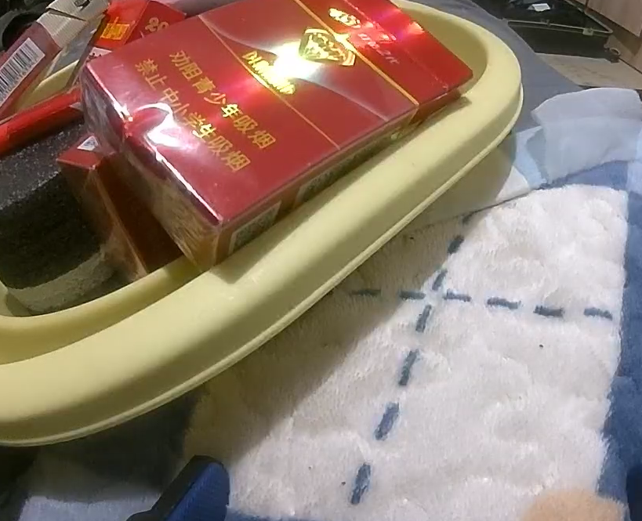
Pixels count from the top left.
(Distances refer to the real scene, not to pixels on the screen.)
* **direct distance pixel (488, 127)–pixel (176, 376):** 10.4 cm
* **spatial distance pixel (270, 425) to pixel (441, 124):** 9.1 cm
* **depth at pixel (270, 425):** 11.5 cm
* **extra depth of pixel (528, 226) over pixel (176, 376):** 5.7 cm
